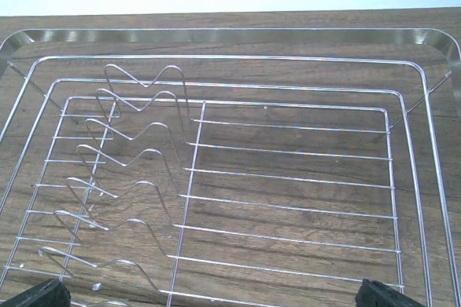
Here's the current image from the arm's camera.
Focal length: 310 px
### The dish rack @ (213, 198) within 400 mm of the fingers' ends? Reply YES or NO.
YES.

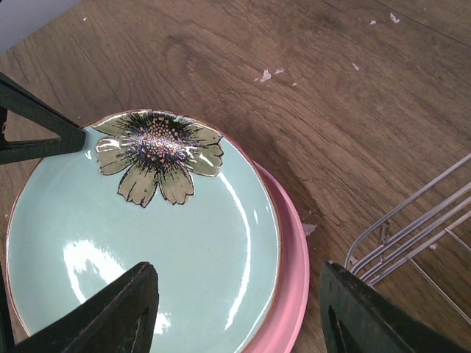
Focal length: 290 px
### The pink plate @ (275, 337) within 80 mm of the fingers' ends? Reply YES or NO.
NO.

